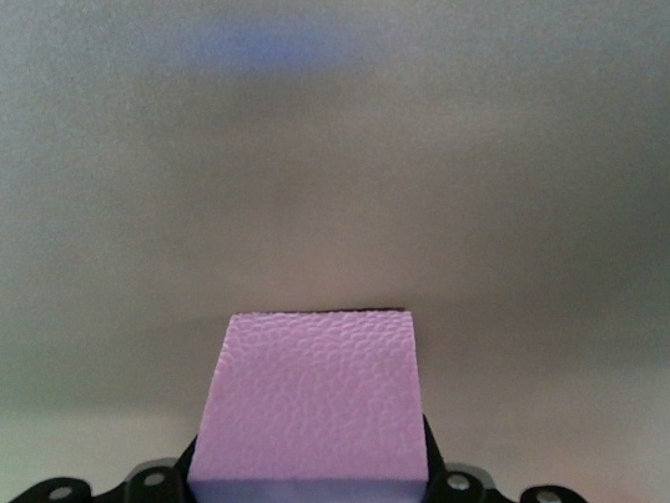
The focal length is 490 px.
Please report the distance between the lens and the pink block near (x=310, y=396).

approx. 0.128 m

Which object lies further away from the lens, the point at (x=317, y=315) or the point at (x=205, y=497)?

the point at (x=317, y=315)

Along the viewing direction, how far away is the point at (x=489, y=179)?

approx. 0.133 m

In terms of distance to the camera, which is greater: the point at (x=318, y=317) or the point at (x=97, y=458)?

the point at (x=97, y=458)

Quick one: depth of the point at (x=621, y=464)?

approx. 0.209 m

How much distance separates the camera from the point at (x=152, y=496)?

approx. 0.106 m

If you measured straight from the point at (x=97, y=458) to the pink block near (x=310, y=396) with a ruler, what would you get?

approx. 0.125 m

